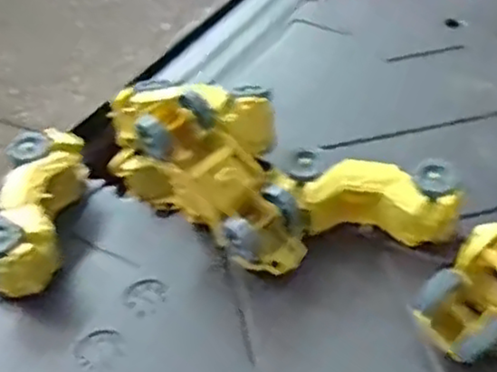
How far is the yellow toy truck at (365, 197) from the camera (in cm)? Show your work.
Edge pixels: (270, 178), (463, 198)
Actual span: about 17.1 cm
Apparent span = sqrt((463 - 270)^2 + (198 - 178)^2) = 194 px
Focal length: about 700 px
Depth = focal length * actual span / apparent span = 700 * 17.1 / 194 = 61.7 cm
